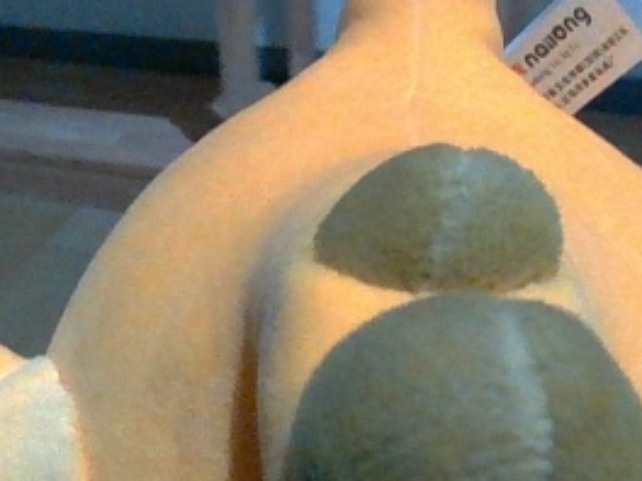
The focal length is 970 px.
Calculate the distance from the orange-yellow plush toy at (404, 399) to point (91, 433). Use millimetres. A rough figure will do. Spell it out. seventy-three millimetres
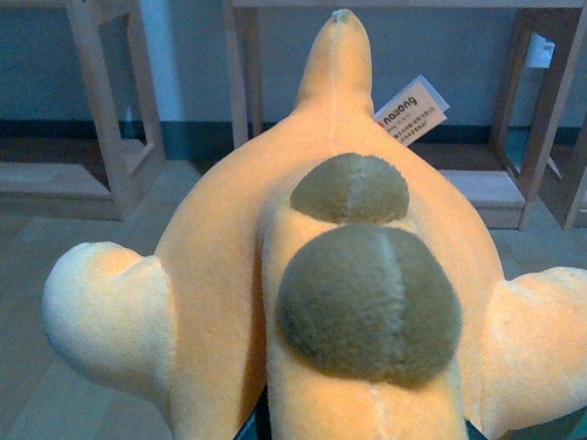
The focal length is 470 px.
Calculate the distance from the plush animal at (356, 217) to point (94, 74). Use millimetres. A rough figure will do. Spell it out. one thousand six millimetres
